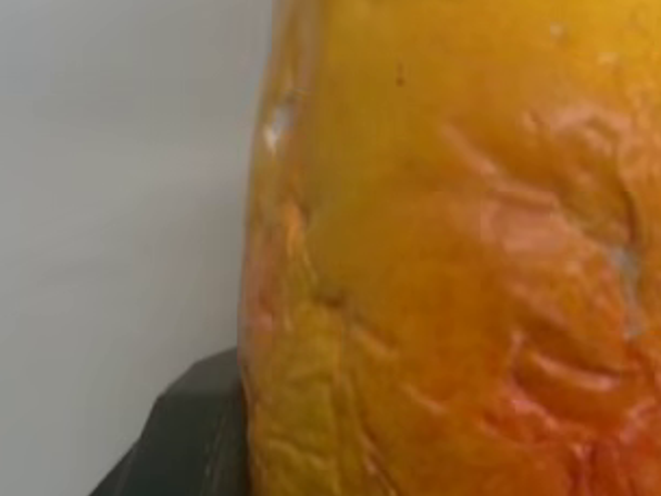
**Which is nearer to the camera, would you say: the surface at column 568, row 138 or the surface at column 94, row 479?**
surface at column 568, row 138

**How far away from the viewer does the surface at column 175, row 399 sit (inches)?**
3.0

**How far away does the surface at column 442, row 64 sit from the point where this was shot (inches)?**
2.5

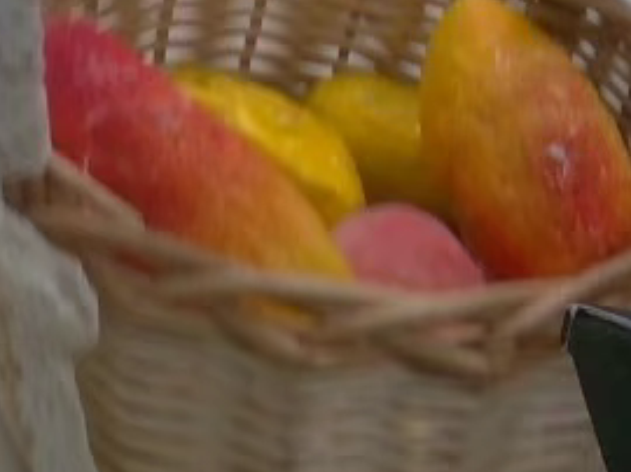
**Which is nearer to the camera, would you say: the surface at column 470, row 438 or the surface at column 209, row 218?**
surface at column 470, row 438

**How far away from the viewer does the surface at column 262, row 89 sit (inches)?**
11.3

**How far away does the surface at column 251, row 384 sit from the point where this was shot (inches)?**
5.9

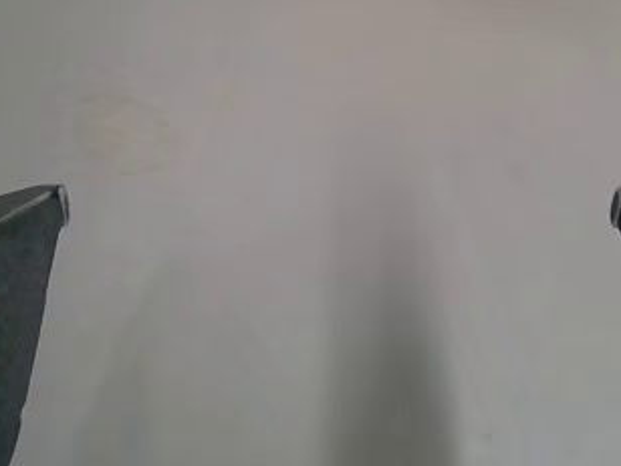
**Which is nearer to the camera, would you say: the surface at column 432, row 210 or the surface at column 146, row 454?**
surface at column 146, row 454

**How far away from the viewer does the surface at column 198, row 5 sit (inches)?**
6.8

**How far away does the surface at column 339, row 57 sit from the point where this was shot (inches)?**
6.8

